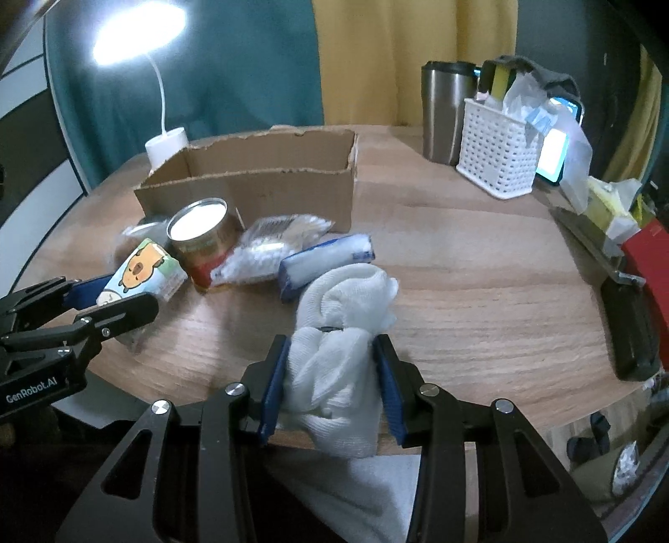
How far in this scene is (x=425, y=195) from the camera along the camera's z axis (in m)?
0.29

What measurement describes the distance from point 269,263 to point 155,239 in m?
0.12

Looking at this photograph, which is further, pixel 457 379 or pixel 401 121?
pixel 401 121

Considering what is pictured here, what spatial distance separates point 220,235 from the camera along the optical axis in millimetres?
181

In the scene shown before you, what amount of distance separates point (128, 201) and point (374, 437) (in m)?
0.52

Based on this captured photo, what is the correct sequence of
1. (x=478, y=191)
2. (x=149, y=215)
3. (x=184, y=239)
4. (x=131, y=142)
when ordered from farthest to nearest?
(x=131, y=142) > (x=478, y=191) > (x=149, y=215) > (x=184, y=239)

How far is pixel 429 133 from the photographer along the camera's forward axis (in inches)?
13.19

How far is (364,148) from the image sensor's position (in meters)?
0.41

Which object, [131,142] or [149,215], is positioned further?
[131,142]

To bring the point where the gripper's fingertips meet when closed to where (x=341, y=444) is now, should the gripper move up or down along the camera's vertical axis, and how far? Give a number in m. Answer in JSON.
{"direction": "down", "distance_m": 0.032}

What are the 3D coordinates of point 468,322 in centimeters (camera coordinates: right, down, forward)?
(10.5, 3.7, 17.3)

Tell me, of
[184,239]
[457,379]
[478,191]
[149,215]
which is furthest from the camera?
[478,191]

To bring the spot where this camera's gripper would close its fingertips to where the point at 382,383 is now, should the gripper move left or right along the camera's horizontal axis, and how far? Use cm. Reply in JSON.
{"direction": "right", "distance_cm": 2.0}

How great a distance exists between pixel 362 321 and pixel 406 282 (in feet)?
0.35

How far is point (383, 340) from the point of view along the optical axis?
0.11 metres

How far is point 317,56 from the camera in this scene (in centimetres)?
39.0

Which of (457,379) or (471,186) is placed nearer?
(457,379)

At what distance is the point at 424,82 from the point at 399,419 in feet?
1.34

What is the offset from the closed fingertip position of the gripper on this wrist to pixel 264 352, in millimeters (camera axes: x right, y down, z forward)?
(-48, 19, 42)

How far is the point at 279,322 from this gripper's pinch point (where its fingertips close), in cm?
6.9

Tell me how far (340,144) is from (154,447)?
32.6cm

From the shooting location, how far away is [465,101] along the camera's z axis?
25.4cm

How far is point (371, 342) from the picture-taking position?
107 mm

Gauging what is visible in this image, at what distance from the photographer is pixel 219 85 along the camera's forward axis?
0.44 meters

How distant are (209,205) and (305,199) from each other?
86 millimetres

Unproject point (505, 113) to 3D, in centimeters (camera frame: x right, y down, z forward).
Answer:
(20.8, -19.1, 20.8)

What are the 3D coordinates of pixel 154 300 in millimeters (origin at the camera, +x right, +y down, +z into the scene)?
(-102, 15, 123)
